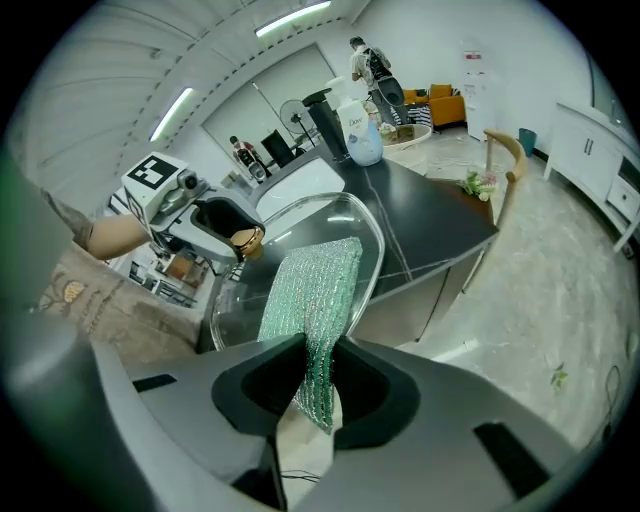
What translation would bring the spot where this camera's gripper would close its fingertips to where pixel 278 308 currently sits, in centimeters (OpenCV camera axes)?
(-3.0, -1.1, 2.0)

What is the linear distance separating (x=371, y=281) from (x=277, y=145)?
11.251 feet

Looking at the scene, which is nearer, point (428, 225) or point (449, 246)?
point (449, 246)

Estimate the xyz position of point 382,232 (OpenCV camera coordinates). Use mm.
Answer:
(70, -32, 161)

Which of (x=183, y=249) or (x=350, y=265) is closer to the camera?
(x=350, y=265)

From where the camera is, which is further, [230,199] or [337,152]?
[337,152]

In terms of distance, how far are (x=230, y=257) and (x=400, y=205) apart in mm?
212

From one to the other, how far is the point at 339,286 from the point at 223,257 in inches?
5.02

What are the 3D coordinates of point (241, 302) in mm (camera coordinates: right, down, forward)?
(-126, 66, 221)

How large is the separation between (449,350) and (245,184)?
4.718 meters

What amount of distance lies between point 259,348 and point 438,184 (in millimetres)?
262

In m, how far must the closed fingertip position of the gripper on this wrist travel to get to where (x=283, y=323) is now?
0.028

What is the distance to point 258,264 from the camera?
255mm

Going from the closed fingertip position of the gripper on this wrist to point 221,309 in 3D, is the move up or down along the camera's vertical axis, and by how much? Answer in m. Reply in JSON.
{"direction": "down", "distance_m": 0.035}

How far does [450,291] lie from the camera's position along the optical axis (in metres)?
0.182

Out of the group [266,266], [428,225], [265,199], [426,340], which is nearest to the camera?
[428,225]

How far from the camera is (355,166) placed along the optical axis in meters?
0.296

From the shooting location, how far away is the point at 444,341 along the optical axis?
0.567m

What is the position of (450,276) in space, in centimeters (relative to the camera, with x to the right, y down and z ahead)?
(14.3, 1.7, 13.5)

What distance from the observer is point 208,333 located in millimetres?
227

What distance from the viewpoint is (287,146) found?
8.279ft

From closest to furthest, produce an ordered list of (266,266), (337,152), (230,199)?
1. (230,199)
2. (266,266)
3. (337,152)

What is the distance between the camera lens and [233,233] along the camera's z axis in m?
0.205

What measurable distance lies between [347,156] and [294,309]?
0.403 m

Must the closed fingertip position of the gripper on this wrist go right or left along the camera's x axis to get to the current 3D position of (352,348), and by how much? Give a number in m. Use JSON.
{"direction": "right", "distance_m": 0.026}

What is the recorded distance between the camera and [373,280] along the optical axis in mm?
130

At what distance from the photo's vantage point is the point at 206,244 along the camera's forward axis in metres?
0.142
